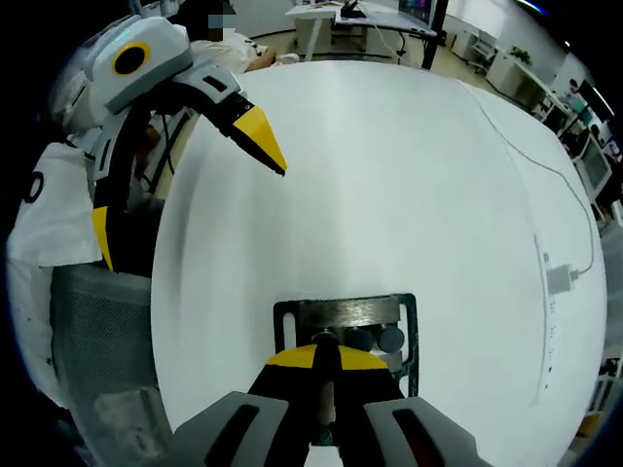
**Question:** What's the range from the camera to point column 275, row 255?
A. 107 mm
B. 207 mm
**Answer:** B. 207 mm

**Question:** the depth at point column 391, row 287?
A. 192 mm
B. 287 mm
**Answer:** A. 192 mm

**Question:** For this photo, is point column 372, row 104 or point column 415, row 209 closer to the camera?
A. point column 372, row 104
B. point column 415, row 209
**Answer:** B. point column 415, row 209

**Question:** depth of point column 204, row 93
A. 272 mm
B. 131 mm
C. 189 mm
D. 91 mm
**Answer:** D. 91 mm

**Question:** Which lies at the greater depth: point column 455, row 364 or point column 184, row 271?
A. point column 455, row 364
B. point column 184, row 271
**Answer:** B. point column 184, row 271

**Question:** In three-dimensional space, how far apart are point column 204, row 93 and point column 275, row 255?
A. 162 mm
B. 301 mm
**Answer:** A. 162 mm

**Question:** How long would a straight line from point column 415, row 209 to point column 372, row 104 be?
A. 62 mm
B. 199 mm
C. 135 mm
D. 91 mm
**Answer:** B. 199 mm

